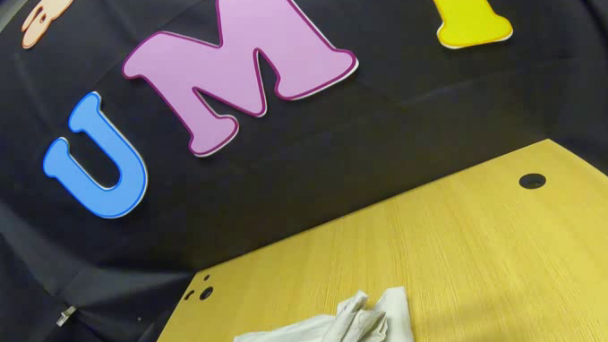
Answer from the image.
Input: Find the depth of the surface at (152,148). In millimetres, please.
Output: 579 millimeters
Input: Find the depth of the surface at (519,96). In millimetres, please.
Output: 475 millimeters
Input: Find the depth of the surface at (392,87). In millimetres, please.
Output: 499 millimeters
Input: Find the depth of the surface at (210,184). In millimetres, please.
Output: 637 millimeters
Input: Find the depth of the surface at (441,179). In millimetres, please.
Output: 621 millimeters
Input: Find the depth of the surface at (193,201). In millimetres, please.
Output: 666 millimeters
